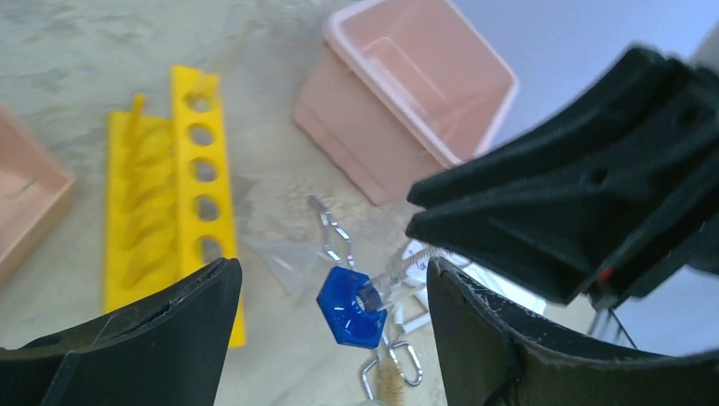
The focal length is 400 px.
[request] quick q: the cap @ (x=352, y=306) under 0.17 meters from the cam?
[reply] No
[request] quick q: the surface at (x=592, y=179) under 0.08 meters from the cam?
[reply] No
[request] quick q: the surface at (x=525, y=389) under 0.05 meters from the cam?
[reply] No
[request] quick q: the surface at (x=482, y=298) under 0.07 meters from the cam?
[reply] No
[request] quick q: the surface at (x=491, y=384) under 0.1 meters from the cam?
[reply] Yes
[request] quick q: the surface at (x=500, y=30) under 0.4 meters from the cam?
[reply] No
